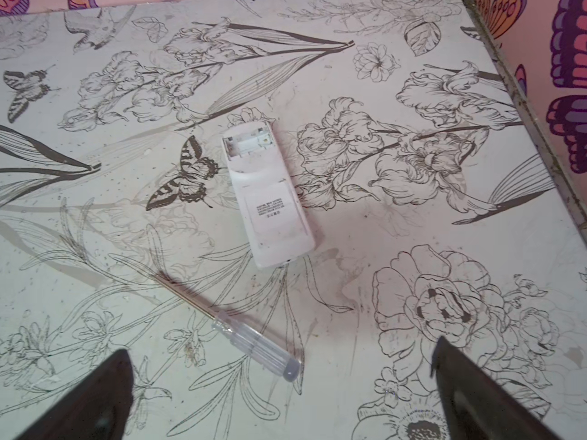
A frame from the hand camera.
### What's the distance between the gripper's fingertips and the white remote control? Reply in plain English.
Straight-line range from the fingertips to the white remote control: 18.6 centimeters.

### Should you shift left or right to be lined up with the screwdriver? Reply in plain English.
Relative to the end effector, the screwdriver falls on the left.

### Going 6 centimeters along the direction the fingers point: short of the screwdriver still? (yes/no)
Yes

